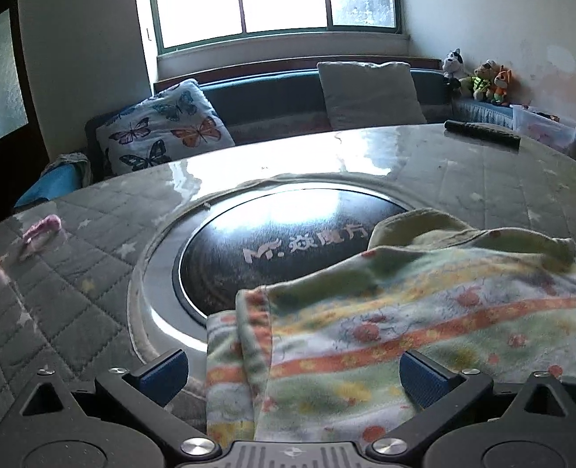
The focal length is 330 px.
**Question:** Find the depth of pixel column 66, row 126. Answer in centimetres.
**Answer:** roughly 161.4 centimetres

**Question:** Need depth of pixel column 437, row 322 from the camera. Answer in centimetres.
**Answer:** roughly 16.3 centimetres

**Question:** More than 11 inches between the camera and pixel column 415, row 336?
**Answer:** no

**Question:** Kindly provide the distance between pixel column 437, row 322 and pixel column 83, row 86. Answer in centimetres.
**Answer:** roughly 212.6 centimetres

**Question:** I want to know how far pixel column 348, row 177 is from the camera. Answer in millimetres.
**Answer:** roughly 400 millimetres

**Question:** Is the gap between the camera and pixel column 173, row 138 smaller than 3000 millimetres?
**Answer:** yes

